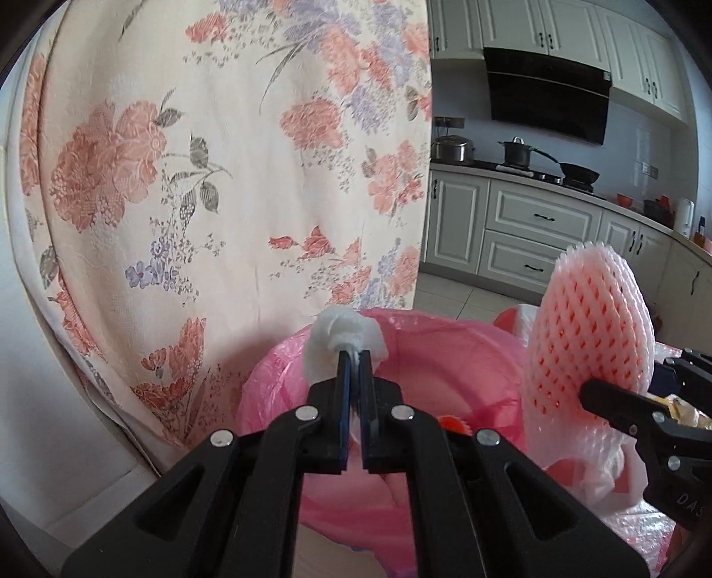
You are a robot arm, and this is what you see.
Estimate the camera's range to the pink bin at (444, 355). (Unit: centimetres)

roughly 28 cm

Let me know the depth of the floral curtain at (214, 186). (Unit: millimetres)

roughly 219 mm

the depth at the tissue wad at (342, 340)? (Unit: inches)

roughly 5 in

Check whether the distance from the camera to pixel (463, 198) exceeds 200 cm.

no

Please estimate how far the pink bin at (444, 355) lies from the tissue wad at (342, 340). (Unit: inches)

roughly 8 in

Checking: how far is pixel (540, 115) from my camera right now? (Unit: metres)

roughly 1.27 m

